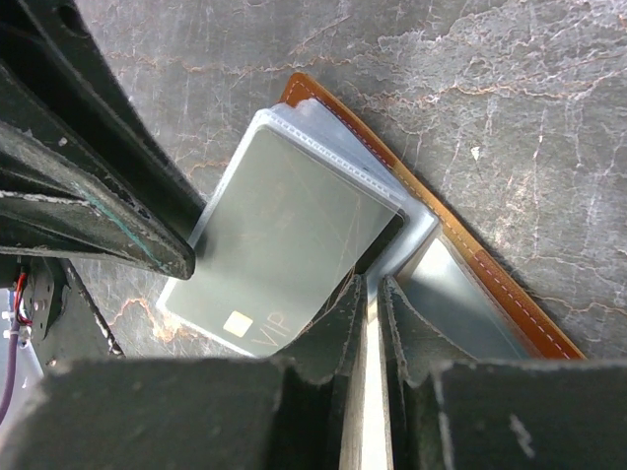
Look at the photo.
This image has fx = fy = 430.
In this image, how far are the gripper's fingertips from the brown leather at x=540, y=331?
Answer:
It measures 5.7 centimeters.
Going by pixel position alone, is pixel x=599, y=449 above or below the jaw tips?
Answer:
In the photo, pixel x=599, y=449 is below the jaw tips.
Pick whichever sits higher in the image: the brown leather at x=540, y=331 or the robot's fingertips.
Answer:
In the image, the robot's fingertips appear higher than the brown leather at x=540, y=331.
